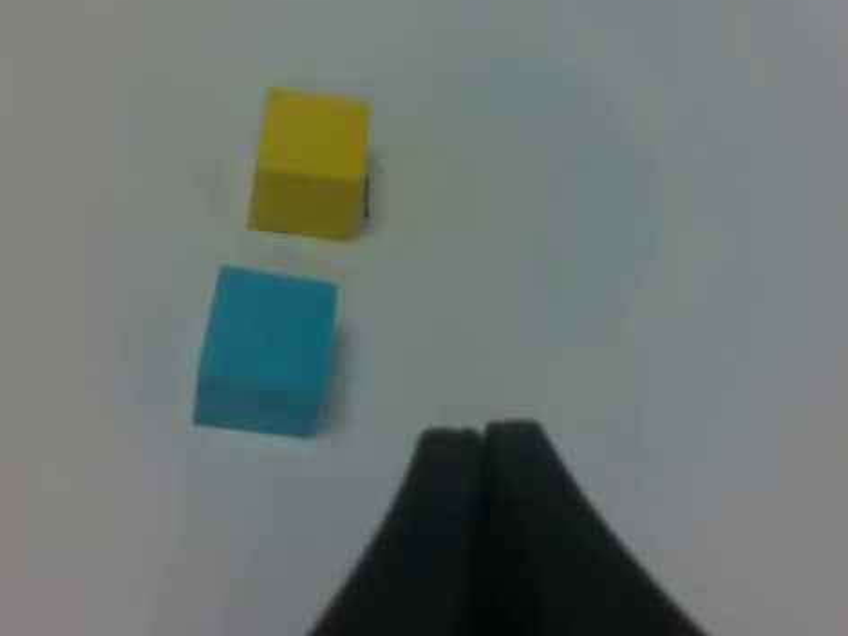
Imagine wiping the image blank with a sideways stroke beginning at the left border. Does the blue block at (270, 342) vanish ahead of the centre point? yes
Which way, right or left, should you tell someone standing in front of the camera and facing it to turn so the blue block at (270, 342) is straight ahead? right
